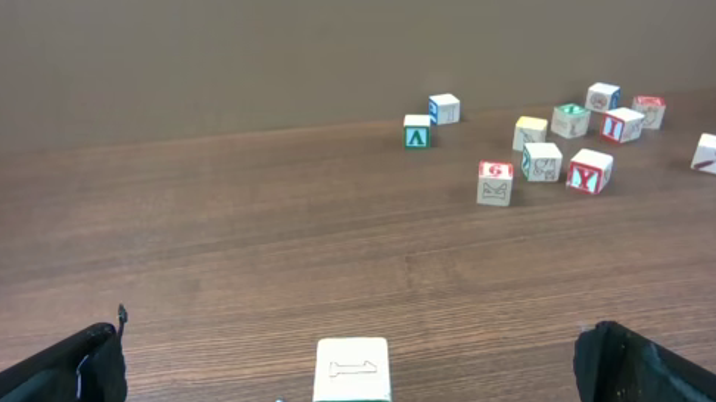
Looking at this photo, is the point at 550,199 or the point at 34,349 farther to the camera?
the point at 550,199

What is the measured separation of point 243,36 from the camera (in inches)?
21.95

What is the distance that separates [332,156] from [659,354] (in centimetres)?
48.4

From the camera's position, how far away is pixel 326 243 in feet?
1.355

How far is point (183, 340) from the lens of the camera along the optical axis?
0.330 m

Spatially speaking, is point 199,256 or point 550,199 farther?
point 550,199

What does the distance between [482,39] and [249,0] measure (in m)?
0.288

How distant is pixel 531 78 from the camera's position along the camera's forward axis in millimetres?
629

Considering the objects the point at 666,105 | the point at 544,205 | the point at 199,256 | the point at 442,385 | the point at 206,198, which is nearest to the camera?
the point at 442,385

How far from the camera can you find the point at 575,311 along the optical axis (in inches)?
13.22

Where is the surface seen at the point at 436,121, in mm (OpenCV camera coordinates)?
(101, -102, 609)

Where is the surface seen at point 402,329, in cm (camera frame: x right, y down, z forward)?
(3.1, 8.7, 33.0)

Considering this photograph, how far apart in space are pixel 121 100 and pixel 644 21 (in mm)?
672

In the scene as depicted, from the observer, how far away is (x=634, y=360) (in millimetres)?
81

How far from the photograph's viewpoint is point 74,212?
47.3 centimetres

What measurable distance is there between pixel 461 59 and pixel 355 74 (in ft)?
0.451

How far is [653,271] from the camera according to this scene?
1.197ft

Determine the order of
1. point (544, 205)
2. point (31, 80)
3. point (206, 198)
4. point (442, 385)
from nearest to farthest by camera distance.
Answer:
point (442, 385) < point (544, 205) < point (206, 198) < point (31, 80)

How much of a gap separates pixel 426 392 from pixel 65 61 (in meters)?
0.539

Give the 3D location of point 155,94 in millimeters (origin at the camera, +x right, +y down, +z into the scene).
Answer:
(-250, -131, 582)

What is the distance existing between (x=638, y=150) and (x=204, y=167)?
489 millimetres

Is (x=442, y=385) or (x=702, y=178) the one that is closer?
(x=442, y=385)

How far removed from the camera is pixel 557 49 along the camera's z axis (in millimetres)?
611
